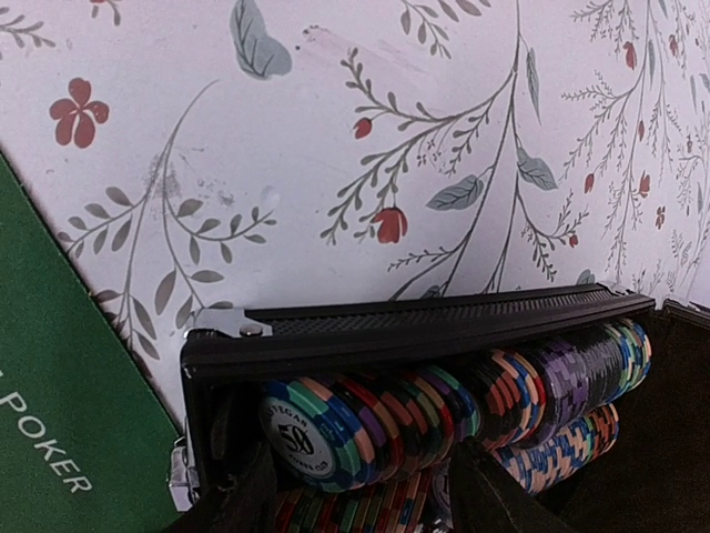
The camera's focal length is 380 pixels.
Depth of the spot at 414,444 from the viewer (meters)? 0.087 meters.
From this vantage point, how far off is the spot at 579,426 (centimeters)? 14.3 centimeters.
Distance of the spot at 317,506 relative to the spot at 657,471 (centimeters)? 20.4 centimeters.
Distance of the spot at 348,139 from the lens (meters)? 0.101 meters.
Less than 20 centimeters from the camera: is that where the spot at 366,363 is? Yes.
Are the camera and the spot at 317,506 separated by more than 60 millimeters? Yes.
